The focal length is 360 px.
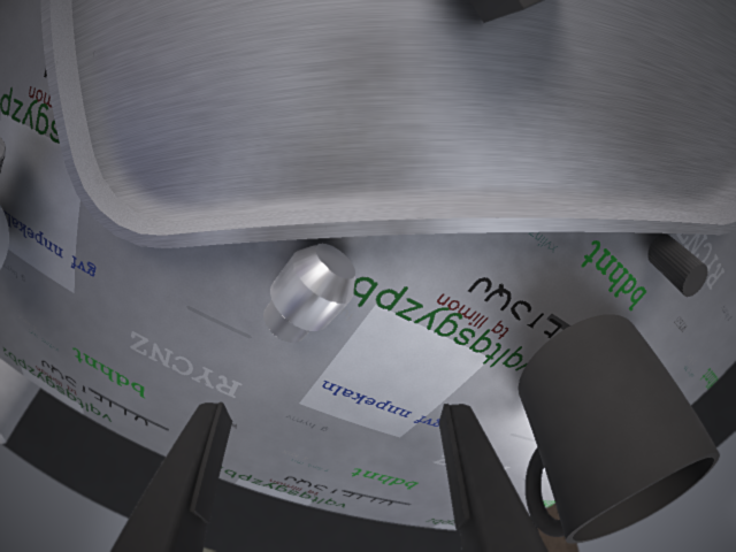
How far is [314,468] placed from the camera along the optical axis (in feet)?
0.70

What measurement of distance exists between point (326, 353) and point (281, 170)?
82 mm

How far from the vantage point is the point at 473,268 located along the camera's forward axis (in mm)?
131

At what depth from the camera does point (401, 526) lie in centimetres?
219.5

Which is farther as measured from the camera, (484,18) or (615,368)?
(615,368)

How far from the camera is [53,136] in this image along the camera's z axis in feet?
0.32

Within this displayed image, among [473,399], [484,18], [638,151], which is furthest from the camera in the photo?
[473,399]

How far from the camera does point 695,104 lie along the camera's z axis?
87mm

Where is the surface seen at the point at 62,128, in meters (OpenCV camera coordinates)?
(-0.103, -0.050, 0.084)

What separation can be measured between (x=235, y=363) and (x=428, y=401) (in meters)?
0.10

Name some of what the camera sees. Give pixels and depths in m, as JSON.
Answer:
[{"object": "mug", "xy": [607, 431], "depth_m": 0.103}, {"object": "plug", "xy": [309, 292], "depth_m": 0.108}, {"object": "cap", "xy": [677, 265], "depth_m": 0.108}]

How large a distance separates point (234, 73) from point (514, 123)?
8.7 cm

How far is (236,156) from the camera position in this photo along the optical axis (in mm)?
105

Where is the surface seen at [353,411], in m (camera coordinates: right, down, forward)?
(-0.007, 0.070, 0.177)

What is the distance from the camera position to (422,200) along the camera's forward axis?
0.374ft

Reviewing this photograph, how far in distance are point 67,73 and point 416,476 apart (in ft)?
0.94

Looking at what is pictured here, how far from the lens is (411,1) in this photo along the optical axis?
0.265 ft

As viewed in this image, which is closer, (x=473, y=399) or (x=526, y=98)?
(x=526, y=98)
